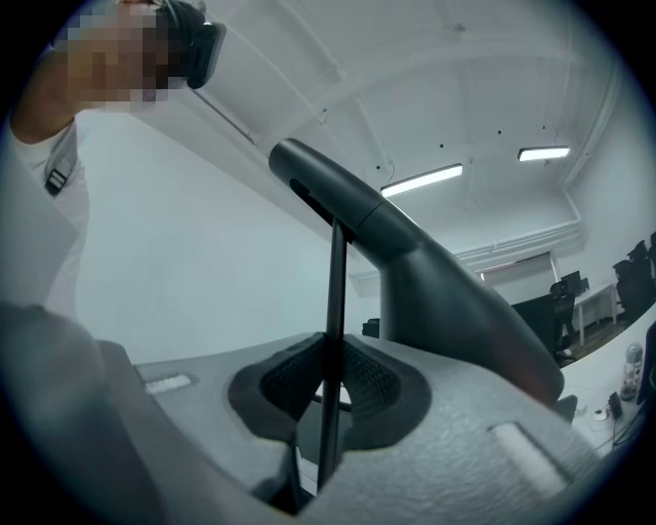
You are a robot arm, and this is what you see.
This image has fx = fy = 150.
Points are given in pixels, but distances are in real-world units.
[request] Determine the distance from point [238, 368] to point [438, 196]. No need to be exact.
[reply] 3.6 meters.
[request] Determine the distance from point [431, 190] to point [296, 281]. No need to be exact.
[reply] 2.9 meters.
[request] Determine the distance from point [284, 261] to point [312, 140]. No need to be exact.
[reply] 1.9 meters.
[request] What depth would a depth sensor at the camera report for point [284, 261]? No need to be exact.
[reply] 1.8 meters.
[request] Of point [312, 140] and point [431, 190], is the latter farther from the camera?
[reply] Yes.
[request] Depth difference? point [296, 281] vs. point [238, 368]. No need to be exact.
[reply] 1.9 meters.
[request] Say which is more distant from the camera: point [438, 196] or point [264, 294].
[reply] Point [438, 196].
